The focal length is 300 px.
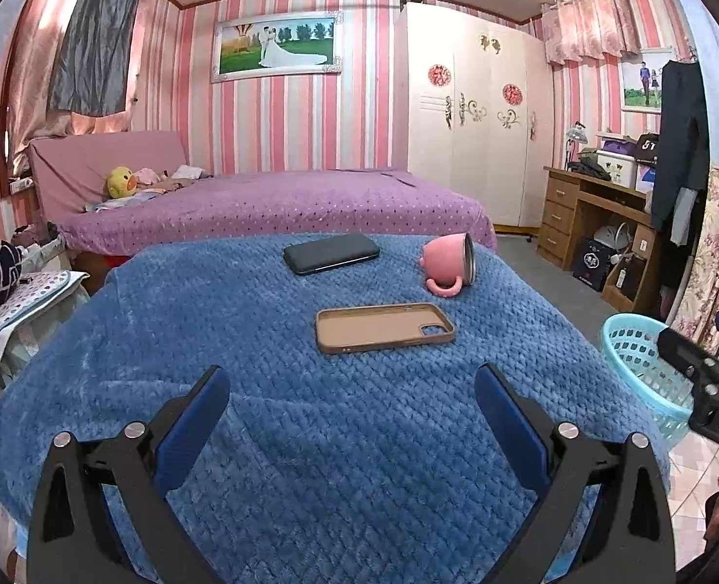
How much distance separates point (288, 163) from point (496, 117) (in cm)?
204.2

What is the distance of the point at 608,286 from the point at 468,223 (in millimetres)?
1229

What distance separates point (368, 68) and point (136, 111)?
2215 mm

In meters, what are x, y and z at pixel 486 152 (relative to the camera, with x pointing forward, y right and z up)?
(2.296, 1.138, 1.231)

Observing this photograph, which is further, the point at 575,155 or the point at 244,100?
the point at 244,100

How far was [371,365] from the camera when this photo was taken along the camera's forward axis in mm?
276

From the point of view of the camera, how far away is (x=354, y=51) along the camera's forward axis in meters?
2.266

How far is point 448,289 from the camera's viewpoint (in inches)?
15.46

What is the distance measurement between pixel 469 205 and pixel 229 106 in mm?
2609

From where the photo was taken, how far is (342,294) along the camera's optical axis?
1.307 feet

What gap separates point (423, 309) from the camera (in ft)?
1.195

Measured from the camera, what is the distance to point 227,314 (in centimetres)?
34.5

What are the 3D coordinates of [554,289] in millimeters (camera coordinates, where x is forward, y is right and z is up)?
(1574, 1203, 6)

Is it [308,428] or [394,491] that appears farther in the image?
[308,428]

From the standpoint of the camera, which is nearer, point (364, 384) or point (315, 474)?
point (315, 474)

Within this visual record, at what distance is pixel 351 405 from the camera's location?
230mm

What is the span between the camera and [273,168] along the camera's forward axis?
2.746m

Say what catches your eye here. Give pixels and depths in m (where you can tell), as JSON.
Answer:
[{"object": "cluttered stand", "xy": [25, 295]}, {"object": "tan phone case", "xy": [384, 326], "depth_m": 0.332}, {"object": "blanket", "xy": [301, 436], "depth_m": 0.196}, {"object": "purple bed", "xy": [278, 208], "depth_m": 1.071}, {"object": "pink mug", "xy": [447, 263], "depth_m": 0.402}, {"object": "black phone", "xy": [330, 252], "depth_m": 0.485}]
